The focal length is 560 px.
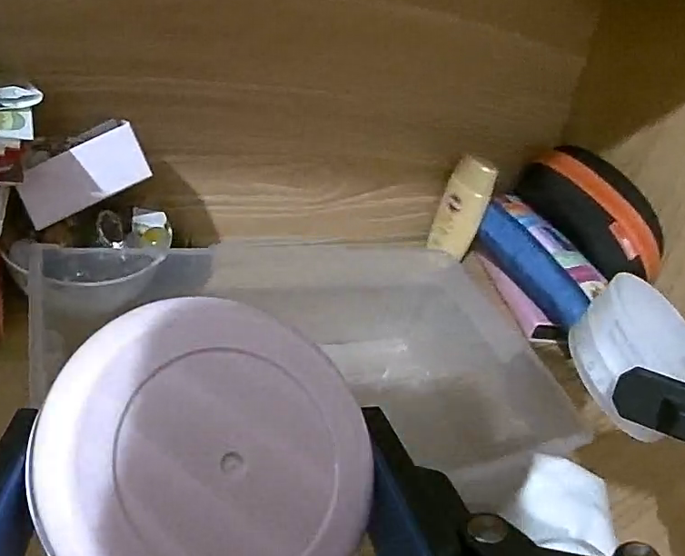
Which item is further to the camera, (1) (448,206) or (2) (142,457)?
(1) (448,206)

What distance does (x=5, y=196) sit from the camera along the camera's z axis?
0.819ft

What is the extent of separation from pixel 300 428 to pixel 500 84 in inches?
17.66

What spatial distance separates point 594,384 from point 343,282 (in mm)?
198

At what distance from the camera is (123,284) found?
0.29 m

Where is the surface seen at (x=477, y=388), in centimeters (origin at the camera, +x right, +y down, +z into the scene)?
(8.6, 6.7, 33.6)

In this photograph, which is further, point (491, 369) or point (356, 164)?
point (356, 164)

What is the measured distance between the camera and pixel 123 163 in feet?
0.95

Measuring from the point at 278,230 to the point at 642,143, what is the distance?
1.165 ft

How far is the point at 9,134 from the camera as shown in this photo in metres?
0.22

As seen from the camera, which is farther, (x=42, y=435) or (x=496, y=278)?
(x=496, y=278)

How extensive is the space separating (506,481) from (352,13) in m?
0.32

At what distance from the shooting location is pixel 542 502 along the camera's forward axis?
0.22 m

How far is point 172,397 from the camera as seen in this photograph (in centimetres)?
8.7

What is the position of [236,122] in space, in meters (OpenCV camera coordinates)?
(-0.073, -0.113, 0.387)

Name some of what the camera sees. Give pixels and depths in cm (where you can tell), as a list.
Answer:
- small bowl (92, 270): 27.8 cm
- round pink jar (201, 469): 8.5 cm
- clear plastic bin (473, 343)

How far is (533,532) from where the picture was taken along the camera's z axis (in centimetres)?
21.7

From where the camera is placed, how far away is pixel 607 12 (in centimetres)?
46.7
